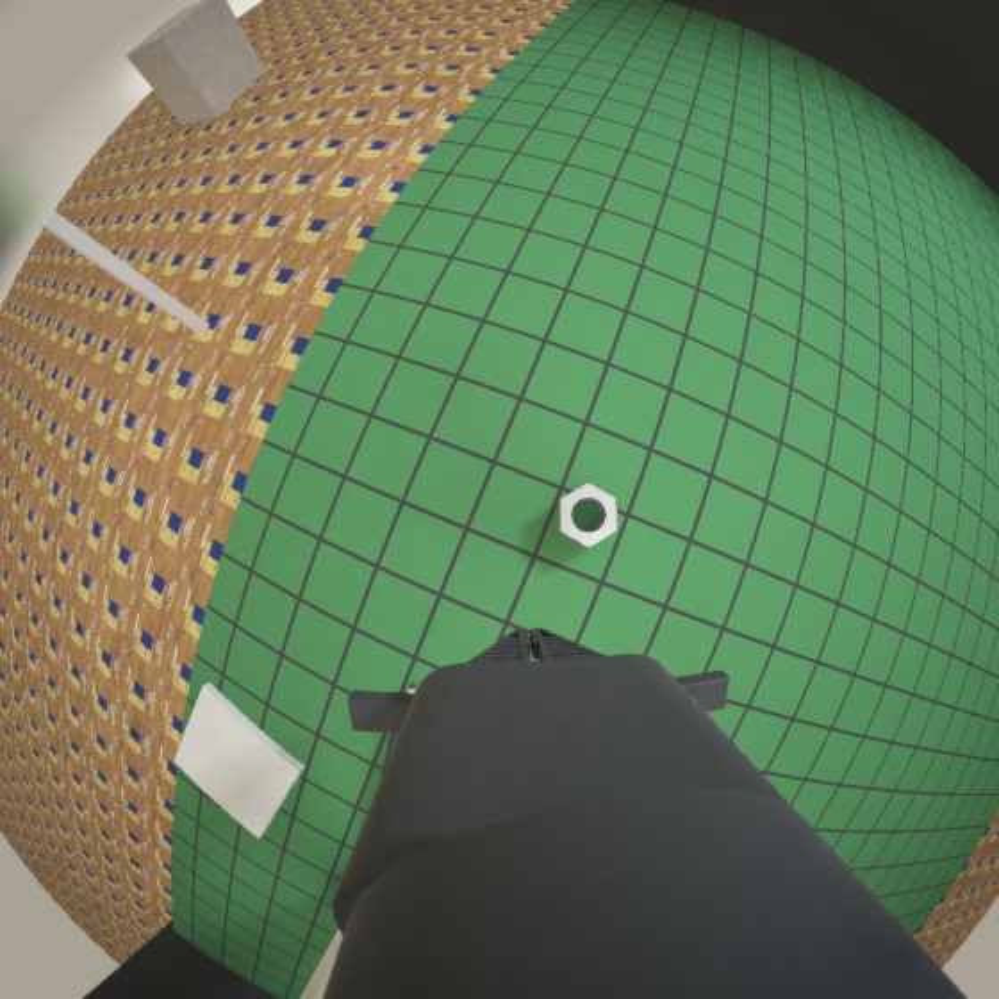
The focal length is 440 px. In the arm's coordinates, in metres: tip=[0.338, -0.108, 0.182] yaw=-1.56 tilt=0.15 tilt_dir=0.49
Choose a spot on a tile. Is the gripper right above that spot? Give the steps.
Tile: at (236, 762)
Spot straight below the gripper: (529, 601)
Error right in the picture ≈ -0.224 m
Error up in the picture ≈ -0.135 m
Picture right, in the arm's axes = (cos(yaw), sin(yaw)) = (cos(-1.56), sin(-1.56)) = (0.011, -1.000)
Picture up, in the arm's axes = (-sin(yaw), cos(yaw)) = (1.000, 0.011)
Move = error right × picture right + error up × picture up = -0.224 × (0.011, -1.000) + (-0.135) × (1.000, 0.011) = (-0.137, 0.223) m
Target = tip + move = (0.338, -0.108) + (-0.137, 0.223) = (0.201, 0.115) m
Distance to move = √((-0.137)² + 0.223²) = 0.262 m
Lined up (within 0.02 m)? 0.262 ≥ 0.02, so no
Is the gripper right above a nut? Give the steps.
Nut: at (607, 511)
Spot straight below the gripper: (529, 601)
Error right in the picture ≈ 0.047 m
Error up in the picture ≈ 0.053 m
Picture right, in the arm's axes = (cos(yaw), sin(yaw)) = (cos(-1.56), sin(-1.56)) = (0.011, -1.000)
Picture up, in the arm's axes = (-sin(yaw), cos(yaw)) = (1.000, 0.011)
Move = error right × picture right + error up × picture up = 0.047 × (0.011, -1.000) + 0.053 × (1.000, 0.011) = (0.054, -0.046) m
Target = tip + move = (0.338, -0.108) + (0.054, -0.046) = (0.392, -0.154) m
Distance to move = √(0.054² + (-0.046)²) = 0.071 m
Lined up (within 0.02 m)? 0.071 ≥ 0.02, so no
